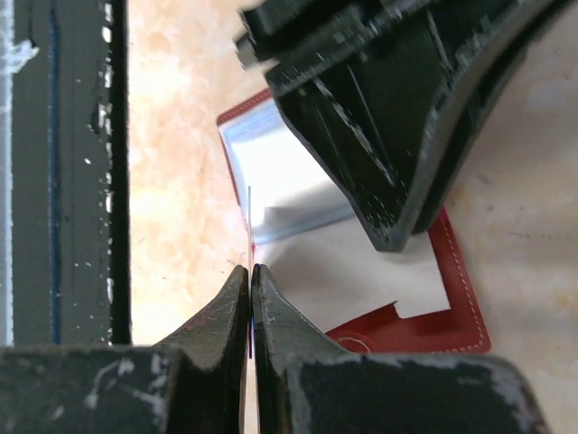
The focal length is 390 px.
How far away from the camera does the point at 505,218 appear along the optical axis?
178 millimetres

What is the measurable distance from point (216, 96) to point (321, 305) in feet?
0.469

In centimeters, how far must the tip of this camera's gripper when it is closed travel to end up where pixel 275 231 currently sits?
7.0

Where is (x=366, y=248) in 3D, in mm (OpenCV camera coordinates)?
(36, 15, 186)

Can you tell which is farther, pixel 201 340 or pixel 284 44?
pixel 284 44

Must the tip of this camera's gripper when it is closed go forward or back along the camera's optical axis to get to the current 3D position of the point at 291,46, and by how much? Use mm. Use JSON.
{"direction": "back", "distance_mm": 25}

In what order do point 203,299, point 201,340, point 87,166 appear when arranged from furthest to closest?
point 87,166, point 203,299, point 201,340

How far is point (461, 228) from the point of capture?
18.5 cm

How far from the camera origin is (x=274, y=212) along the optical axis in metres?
0.216

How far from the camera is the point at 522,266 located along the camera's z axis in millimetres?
176

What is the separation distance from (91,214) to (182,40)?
0.143m

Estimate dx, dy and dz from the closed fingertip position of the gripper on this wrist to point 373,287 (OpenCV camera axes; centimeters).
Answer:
(5.1, 0.9, 2.6)

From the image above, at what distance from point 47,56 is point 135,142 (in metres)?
0.118

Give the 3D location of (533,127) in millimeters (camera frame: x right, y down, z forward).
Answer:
(105, -39, 174)

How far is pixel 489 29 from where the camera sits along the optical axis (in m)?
0.091

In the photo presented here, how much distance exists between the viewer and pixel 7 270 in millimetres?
320

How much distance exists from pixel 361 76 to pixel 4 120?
340mm

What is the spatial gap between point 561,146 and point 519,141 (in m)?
0.015

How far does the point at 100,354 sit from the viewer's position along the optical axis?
3.2 cm

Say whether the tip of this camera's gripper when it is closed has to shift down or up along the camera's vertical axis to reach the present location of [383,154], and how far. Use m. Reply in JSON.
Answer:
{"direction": "up", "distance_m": 0.043}

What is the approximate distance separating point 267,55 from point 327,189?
0.290 ft

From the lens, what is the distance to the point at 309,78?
12.5 cm

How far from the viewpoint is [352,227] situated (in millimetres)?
195

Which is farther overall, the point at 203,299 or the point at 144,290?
the point at 144,290

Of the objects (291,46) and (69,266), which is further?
(69,266)

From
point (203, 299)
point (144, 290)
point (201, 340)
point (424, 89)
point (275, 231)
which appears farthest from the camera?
point (144, 290)

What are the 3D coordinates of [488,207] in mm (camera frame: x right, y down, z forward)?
(89, -4, 181)
